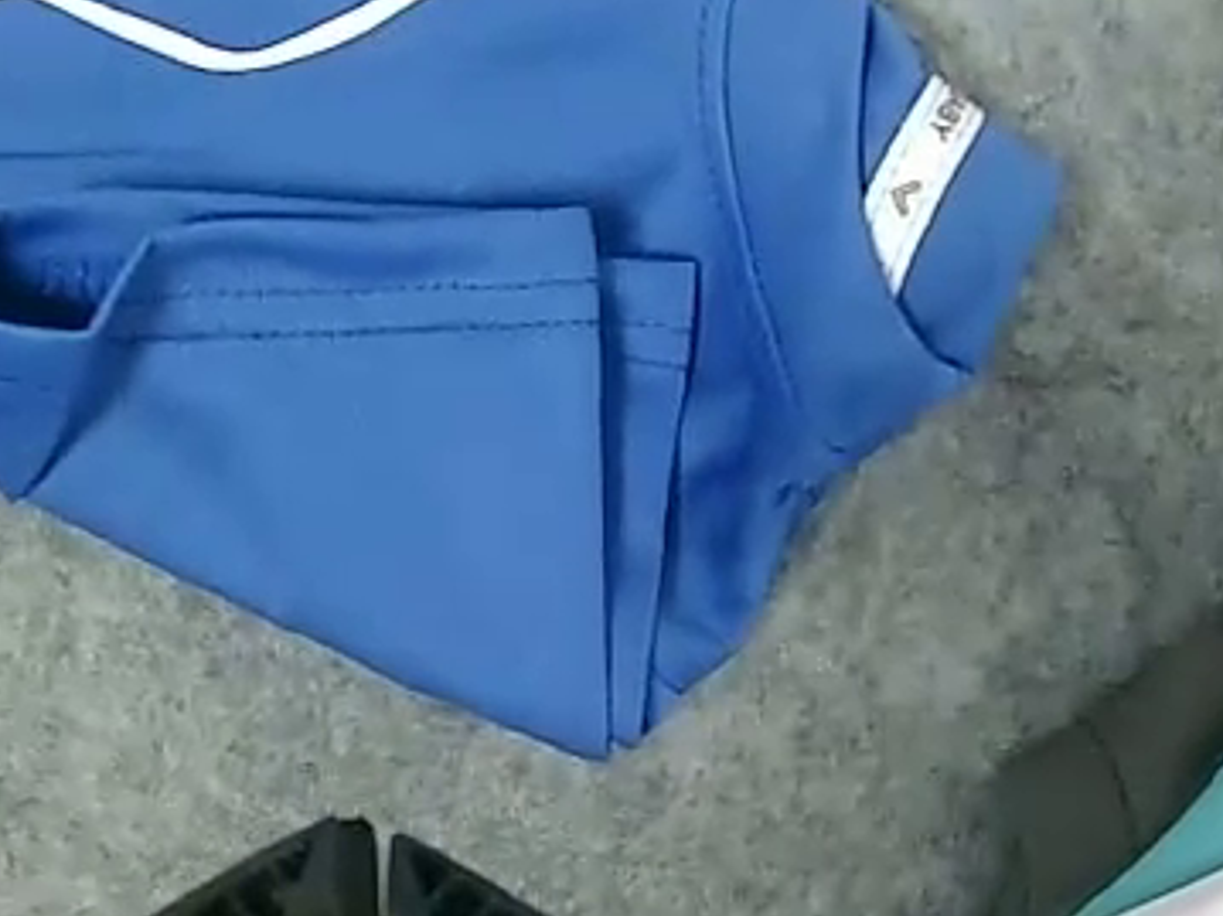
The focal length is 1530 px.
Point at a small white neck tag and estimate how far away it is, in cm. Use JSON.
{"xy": [918, 171], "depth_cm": 23.1}
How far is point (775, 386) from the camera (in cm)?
23.9
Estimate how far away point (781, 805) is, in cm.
27.6
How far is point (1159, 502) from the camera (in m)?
0.274
